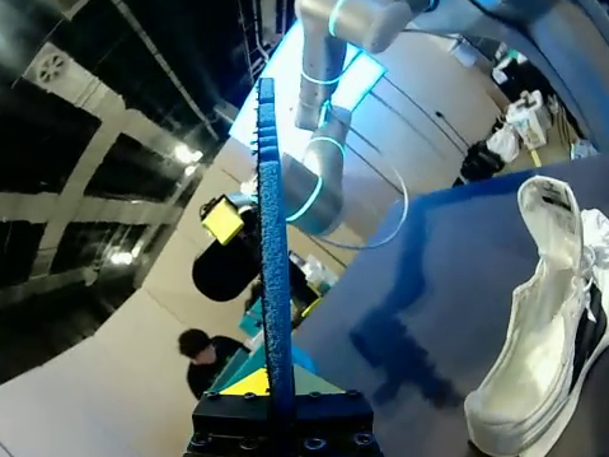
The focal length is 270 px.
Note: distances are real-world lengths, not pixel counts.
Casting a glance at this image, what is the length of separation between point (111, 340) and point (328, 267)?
7.183ft

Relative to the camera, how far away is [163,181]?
17.114ft

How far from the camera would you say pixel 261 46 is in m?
4.989

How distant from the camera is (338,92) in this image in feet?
5.095

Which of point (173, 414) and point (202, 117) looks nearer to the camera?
point (173, 414)

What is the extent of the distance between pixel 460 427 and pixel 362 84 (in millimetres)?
1701

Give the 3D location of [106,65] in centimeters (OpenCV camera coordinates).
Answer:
(-263.7, -240.5, 245.1)

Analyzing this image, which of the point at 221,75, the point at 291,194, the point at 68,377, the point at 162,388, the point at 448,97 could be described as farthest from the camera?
the point at 221,75

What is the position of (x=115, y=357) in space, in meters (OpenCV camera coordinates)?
(-1.732, 1.127, 1.798)

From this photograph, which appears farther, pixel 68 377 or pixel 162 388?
pixel 162 388

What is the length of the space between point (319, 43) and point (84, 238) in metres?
5.422

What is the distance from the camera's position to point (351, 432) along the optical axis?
0.061 metres

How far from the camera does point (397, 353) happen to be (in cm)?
42.9

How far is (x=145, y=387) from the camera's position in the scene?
1.765m

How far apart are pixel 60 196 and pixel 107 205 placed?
3.763 feet

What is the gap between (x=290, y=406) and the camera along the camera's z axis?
69mm

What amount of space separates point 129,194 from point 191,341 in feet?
14.340

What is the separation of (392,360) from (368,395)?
0.076 meters

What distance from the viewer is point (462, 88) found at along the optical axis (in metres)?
2.123

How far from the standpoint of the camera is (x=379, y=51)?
1.301 feet

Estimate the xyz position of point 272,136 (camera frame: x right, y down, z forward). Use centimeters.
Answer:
(-1.1, -3.3, 9.3)

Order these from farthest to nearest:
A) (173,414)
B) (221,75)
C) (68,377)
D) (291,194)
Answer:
(221,75)
(173,414)
(68,377)
(291,194)
